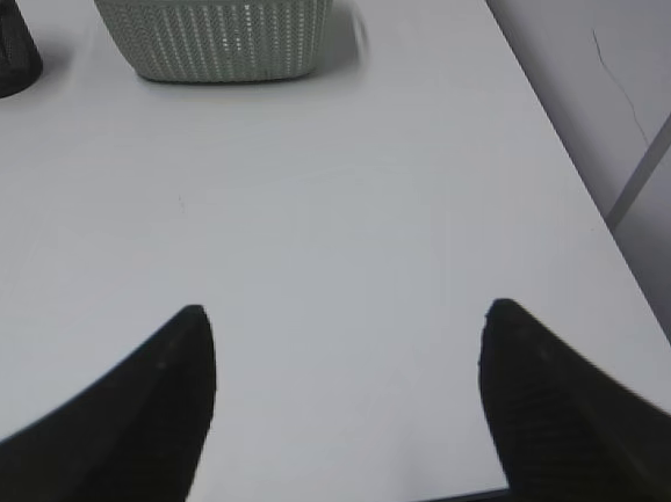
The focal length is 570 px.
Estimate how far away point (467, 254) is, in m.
0.403
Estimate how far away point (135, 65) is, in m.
0.492
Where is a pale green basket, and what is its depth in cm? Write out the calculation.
Position in the image: (217, 24)
Edge pixels: (107, 27), (325, 27)
Size in the image = 325 - 107 = 218 px
Actual size ≈ 17.6 cm
Distance from the camera = focal length · actual size / size in the image = 570 · 17.6 / 218 = 46.0 cm
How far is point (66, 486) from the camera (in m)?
0.062
